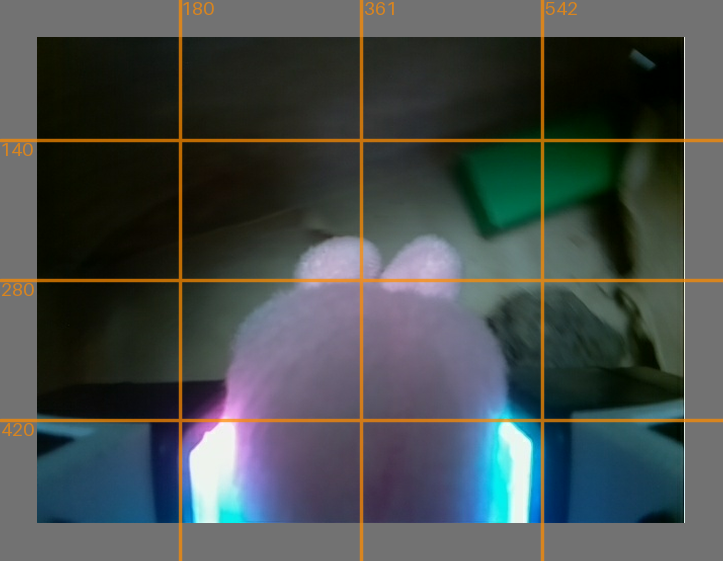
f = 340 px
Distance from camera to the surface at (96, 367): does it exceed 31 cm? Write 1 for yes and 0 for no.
0

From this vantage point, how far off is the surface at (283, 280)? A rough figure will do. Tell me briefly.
15 cm.

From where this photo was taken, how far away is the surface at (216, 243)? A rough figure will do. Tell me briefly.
Roughly 15 cm.

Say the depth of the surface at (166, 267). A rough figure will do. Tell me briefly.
It's about 15 cm away.

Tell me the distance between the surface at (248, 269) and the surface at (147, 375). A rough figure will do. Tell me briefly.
Around 6 cm.

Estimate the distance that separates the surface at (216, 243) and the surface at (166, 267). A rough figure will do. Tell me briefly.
I'd say 3 cm.

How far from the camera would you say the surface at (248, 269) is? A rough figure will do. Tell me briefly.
Looks like 15 cm.

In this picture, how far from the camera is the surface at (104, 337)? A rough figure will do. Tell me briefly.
That's 15 cm.

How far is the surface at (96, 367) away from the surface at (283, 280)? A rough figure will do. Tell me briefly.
I get 10 cm.

